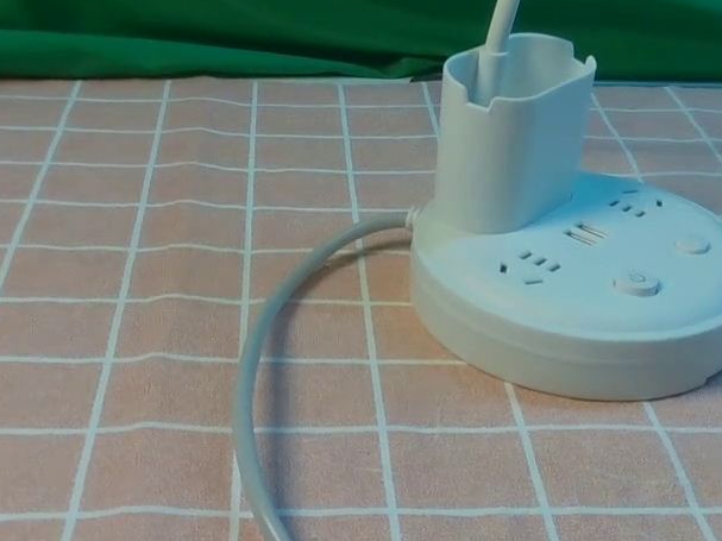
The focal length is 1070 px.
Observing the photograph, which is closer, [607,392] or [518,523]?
[518,523]

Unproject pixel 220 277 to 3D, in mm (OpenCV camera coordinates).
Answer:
(-57, 3, 436)

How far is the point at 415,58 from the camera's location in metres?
0.63

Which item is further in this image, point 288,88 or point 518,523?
point 288,88

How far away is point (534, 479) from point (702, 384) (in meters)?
0.09

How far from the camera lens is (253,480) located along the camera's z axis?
0.32 metres

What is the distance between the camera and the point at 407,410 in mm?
368

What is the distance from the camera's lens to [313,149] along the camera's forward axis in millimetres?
542

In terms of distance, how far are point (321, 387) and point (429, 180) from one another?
0.563 ft

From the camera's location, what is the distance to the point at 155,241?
0.46m

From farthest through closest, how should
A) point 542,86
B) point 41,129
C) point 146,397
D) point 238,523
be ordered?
point 41,129, point 542,86, point 146,397, point 238,523

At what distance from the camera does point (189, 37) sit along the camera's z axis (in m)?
0.62

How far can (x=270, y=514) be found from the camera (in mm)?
311

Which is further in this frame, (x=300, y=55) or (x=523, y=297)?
(x=300, y=55)

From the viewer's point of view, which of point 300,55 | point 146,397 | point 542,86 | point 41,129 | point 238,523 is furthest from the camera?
point 300,55

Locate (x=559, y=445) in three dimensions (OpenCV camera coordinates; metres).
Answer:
(0.066, 0.058, 0.354)

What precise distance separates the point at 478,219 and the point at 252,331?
9.5cm

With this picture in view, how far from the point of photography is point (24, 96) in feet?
1.91

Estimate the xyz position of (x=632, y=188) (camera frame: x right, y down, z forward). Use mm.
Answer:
(114, -35, 452)

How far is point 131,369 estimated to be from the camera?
382mm

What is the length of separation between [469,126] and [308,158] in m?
0.15

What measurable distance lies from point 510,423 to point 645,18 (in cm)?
34.2

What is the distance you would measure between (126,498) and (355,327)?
0.387 feet
